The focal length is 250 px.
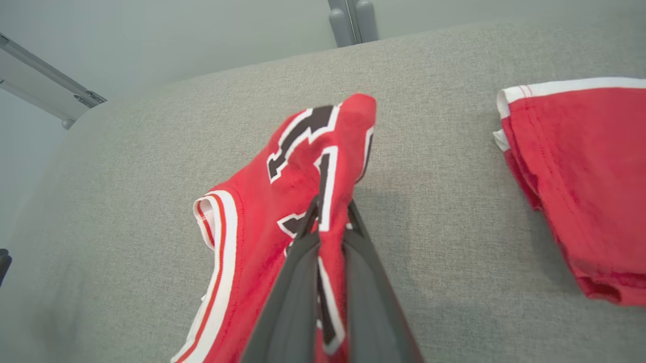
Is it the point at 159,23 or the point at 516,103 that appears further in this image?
the point at 159,23

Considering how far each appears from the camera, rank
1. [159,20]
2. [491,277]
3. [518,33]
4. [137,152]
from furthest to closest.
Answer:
[159,20]
[137,152]
[518,33]
[491,277]

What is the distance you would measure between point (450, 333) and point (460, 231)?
2.80 inches

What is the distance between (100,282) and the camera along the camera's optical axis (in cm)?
28.1

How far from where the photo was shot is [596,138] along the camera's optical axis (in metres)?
0.148

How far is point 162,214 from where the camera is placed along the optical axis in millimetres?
287

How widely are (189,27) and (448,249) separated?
0.718m

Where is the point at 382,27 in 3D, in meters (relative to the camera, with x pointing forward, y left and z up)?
(0.564, -0.141, 0.353)

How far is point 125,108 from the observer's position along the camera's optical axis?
0.438m

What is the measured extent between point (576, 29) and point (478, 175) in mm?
198

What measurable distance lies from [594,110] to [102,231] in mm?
503

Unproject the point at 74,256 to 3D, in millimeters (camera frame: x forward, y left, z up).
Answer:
(313, 325, -99)

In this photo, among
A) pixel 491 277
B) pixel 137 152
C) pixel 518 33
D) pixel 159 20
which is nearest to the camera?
pixel 491 277

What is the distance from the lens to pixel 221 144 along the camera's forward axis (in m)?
0.302

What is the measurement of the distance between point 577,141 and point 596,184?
3.1 centimetres

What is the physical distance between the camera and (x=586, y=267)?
122 millimetres

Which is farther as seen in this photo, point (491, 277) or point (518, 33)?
point (518, 33)

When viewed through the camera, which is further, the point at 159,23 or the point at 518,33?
the point at 159,23

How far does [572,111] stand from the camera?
16.2cm

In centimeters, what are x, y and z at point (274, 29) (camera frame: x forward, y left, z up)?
(58.2, 11.1, 36.0)

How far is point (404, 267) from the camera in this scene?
18.9cm

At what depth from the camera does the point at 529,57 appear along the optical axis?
9.12 inches

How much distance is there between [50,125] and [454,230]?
1163 mm
